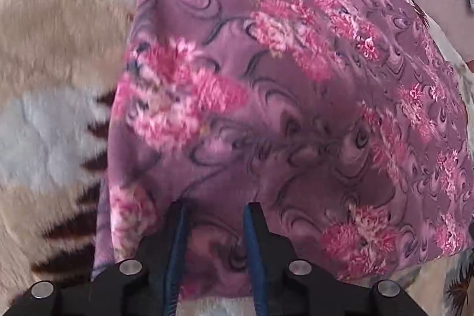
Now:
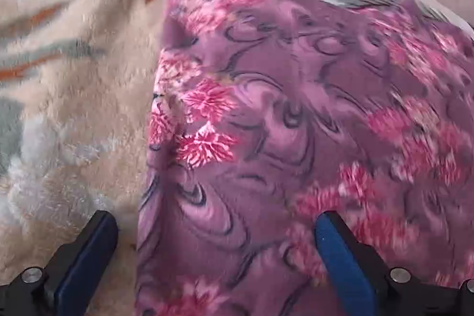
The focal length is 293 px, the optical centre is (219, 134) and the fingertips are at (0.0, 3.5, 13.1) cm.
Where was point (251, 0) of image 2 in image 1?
out of view
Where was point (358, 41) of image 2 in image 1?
out of view
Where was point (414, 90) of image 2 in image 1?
out of view
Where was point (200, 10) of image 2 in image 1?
out of view
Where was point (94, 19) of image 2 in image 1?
out of view
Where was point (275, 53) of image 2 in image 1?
out of view
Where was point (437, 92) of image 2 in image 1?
[361, 1]
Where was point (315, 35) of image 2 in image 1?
out of view
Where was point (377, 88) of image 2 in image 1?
out of view
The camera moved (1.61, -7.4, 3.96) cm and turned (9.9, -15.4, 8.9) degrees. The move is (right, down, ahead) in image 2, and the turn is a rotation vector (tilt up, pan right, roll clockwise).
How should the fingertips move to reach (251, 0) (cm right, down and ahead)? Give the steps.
In image 1: out of view, so can't triangulate
Depth ≈ 14.6 cm
Right of the camera ≈ 1.8 cm
Down from the camera ≈ -7.3 cm
Offset = (right, down, depth) - fingertips = (1.8, -7.3, 14.6) - (0.0, 3.5, 13.1) = (1.8, -10.8, 1.5) cm
If I closed now, would that point be between the fingertips? no
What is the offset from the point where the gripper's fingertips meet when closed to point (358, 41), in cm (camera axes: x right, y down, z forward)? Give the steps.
In image 1: out of view, so can't triangulate
Depth ≈ 15.7 cm
Right of the camera ≈ 8.5 cm
Down from the camera ≈ -5.7 cm
Offset = (right, down, depth) - fingertips = (8.5, -5.7, 15.7) - (0.0, 3.5, 13.1) = (8.5, -9.2, 2.6) cm
If I closed now, would that point be between the fingertips? no
